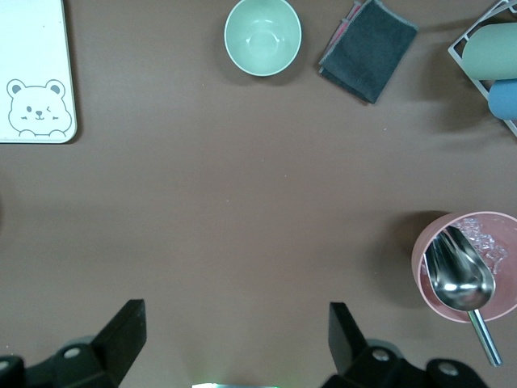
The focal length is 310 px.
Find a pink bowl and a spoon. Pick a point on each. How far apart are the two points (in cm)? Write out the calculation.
Pink bowl: at (499, 225), depth ≈ 54.3 cm
Spoon: at (462, 279), depth ≈ 53.5 cm
Difference in the image plane ≈ 11.6 cm
Depth difference = 54.3 - 53.5 = 0.8 cm
Straight-line distance = sqrt(difference in the image plane^2 + depth difference^2) = sqrt(11.6^2 + 0.8^2) = 11.6 cm
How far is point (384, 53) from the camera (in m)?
0.52
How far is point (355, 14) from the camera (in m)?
0.51
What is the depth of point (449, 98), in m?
0.54
